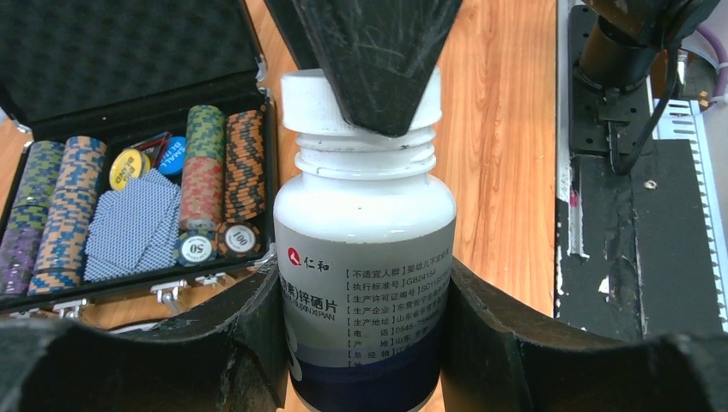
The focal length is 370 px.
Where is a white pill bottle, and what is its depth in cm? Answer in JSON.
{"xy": [365, 209], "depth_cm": 8.1}
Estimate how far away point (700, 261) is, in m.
0.300
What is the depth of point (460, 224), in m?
0.346
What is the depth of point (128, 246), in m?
0.357
